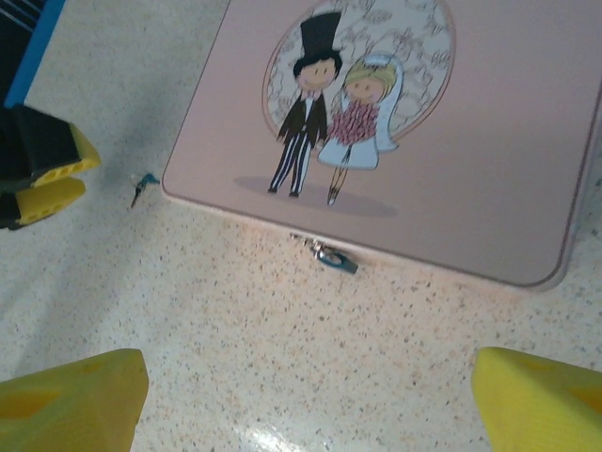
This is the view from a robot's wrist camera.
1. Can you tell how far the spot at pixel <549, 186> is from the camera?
15.7 centimeters
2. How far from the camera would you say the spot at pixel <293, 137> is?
22.0 centimeters
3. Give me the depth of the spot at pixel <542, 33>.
17.4 centimeters
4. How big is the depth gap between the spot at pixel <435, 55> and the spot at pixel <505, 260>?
3.7 centimeters
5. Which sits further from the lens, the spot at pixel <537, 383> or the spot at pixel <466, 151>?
the spot at pixel <466, 151>
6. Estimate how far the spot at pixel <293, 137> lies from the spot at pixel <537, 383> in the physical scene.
18.0 centimeters
